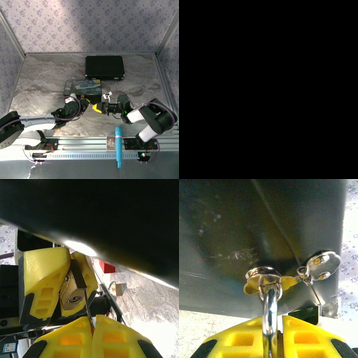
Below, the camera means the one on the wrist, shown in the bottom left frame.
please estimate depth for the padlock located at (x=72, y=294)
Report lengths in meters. 0.095m
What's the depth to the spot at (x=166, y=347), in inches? 7.4in
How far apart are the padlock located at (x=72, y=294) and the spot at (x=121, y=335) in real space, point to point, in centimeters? 4.0cm
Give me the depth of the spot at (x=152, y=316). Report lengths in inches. 8.6in
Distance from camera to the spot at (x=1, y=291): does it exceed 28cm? no
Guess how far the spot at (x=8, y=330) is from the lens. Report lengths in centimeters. 13.4cm
